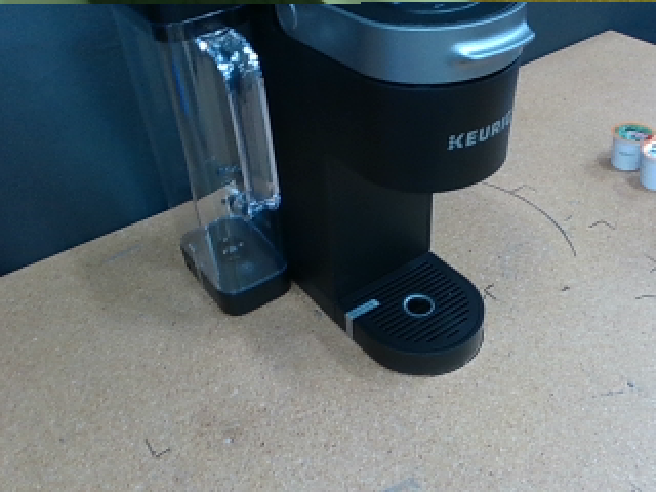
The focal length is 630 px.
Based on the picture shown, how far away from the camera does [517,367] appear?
546 millimetres

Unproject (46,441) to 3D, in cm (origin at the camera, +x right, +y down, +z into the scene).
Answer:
(-23.8, 16.0, 51.5)

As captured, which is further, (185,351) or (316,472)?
(185,351)

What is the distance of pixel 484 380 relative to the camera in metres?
0.538

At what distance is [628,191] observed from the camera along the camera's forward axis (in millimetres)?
733

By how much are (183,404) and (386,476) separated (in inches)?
7.18

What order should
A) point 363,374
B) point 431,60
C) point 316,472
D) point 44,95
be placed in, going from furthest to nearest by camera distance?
point 44,95, point 363,374, point 316,472, point 431,60

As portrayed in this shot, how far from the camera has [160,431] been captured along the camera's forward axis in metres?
0.517

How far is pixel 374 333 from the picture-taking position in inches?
21.56

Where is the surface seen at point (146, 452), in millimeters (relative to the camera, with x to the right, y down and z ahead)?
(-152, 164, 503)

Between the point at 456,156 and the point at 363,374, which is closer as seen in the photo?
the point at 456,156

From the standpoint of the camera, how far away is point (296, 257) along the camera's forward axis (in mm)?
606

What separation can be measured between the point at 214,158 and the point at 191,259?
168 millimetres

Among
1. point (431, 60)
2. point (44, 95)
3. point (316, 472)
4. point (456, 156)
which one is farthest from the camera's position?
point (44, 95)

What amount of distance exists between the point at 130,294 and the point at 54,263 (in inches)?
4.35

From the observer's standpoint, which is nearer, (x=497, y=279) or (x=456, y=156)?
(x=456, y=156)

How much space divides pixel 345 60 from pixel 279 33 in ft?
0.250

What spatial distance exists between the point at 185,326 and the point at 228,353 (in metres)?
0.058

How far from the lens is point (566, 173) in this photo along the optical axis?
30.29 inches

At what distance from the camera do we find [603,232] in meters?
0.680

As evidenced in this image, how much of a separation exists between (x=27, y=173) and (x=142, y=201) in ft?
0.422

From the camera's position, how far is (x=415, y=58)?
0.363 m

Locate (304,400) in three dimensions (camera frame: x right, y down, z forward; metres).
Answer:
(-0.029, 0.132, 0.532)
